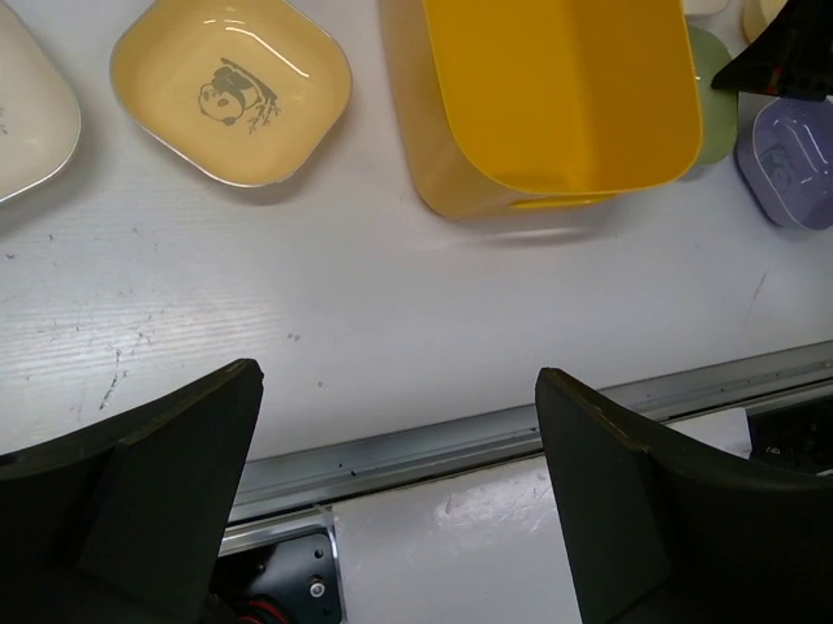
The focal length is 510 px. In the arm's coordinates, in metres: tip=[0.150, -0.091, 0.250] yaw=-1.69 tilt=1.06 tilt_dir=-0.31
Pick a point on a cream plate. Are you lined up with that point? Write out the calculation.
Cream plate: at (39, 104)
Going straight down, the gripper lands at: (304, 383)
Error right in the picture ≈ -0.186 m
Error up in the picture ≈ 0.186 m
Picture right, in the arm's axes = (cos(yaw), sin(yaw)) = (cos(-1.69), sin(-1.69)) = (-0.119, -0.993)
Picture up, in the arm's axes = (-sin(yaw), cos(yaw)) = (0.993, -0.119)
Move = error right × picture right + error up × picture up = -0.186 × (-0.119, -0.993) + 0.186 × (0.993, -0.119) = (0.207, 0.163) m
Target = tip + move = (0.150, -0.091) + (0.207, 0.163) = (0.357, 0.072) m
Distance to move = √(0.207² + 0.163²) = 0.263 m
Lined up (within 0.02 m)? 0.263 ≥ 0.02, so no
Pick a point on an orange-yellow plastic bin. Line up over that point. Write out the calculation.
Orange-yellow plastic bin: at (536, 104)
Going straight down, the gripper lands at: (304, 383)
Error right in the picture ≈ 0.198 m
Error up in the picture ≈ 0.256 m
Picture right, in the arm's axes = (cos(yaw), sin(yaw)) = (cos(-1.69), sin(-1.69)) = (-0.119, -0.993)
Picture up, in the arm's axes = (-sin(yaw), cos(yaw)) = (0.993, -0.119)
Move = error right × picture right + error up × picture up = 0.198 × (-0.119, -0.993) + 0.256 × (0.993, -0.119) = (0.231, -0.227) m
Target = tip + move = (0.150, -0.091) + (0.231, -0.227) = (0.381, -0.318) m
Distance to move = √(0.231² + (-0.227)²) = 0.324 m
Lined up already (within 0.02 m)? 0.324 ≥ 0.02, so no
